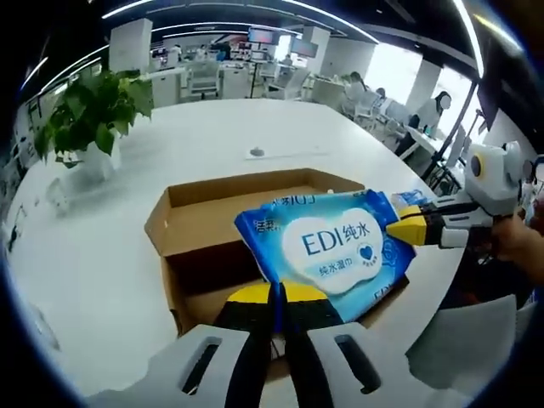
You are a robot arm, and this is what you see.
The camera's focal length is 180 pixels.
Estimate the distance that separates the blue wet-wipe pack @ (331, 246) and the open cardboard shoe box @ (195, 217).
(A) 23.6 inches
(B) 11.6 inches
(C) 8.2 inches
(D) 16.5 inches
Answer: (C) 8.2 inches
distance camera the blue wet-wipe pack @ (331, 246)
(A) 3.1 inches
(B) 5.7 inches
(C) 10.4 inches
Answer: (B) 5.7 inches
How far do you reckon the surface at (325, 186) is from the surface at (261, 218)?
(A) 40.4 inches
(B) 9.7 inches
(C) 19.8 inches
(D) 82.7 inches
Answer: (B) 9.7 inches
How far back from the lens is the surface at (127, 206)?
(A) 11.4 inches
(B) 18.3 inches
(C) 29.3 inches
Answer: (A) 11.4 inches
